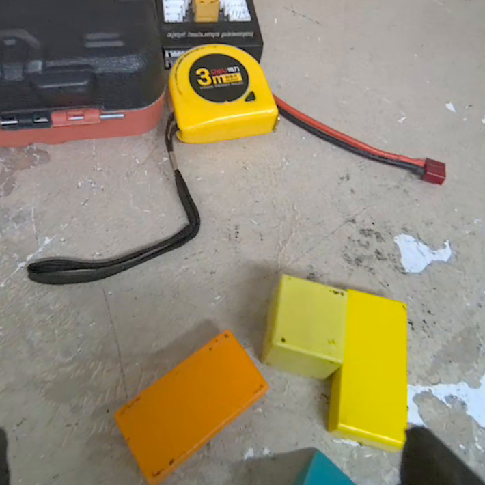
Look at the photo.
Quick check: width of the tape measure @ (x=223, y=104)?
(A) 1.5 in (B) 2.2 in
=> B
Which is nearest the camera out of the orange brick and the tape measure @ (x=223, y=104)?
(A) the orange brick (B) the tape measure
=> A
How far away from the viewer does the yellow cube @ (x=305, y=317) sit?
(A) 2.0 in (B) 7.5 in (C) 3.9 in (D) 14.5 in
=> B
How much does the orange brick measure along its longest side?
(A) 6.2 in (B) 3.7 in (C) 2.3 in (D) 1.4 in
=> C
